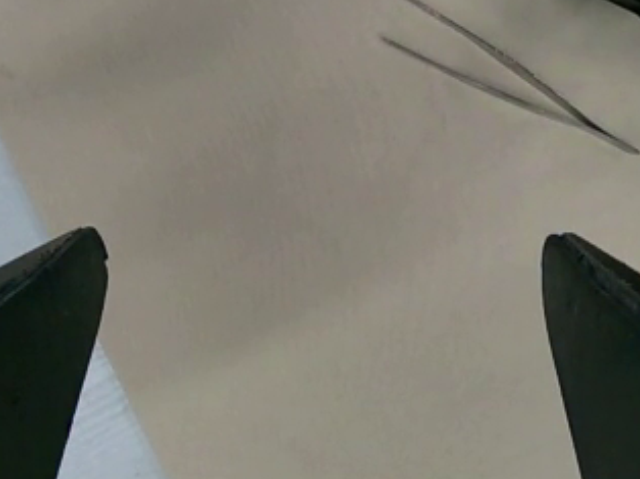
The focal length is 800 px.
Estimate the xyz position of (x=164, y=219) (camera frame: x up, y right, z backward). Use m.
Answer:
(0.009, -0.062, -0.322)

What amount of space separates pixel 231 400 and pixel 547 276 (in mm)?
223

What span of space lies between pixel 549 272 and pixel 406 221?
20.6cm

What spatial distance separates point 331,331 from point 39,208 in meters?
0.13

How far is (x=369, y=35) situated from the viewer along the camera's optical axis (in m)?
0.33

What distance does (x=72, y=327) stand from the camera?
0.14 meters

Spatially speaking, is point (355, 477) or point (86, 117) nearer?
point (86, 117)

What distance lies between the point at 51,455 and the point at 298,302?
8.61 inches

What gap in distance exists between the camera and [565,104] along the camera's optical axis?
14.14 inches

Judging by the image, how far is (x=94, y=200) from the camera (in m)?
0.31

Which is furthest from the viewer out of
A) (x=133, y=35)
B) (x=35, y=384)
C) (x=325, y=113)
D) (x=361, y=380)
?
(x=361, y=380)

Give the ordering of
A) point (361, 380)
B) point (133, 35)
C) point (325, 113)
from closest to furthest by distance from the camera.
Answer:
point (133, 35)
point (325, 113)
point (361, 380)

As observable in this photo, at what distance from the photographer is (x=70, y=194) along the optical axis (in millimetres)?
310

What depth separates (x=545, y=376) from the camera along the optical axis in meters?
0.39

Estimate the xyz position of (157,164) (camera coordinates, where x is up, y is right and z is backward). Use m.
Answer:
(0.030, -0.063, -0.316)

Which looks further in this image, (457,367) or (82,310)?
(457,367)

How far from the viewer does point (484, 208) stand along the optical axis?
36.0cm

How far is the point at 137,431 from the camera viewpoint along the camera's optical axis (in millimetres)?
340

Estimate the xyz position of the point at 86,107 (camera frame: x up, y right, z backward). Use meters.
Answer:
(0.050, -0.088, -0.304)

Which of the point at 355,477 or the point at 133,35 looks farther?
the point at 355,477

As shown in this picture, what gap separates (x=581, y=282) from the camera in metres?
0.13

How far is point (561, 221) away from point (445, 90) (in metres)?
0.09

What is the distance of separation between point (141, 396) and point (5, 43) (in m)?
0.15
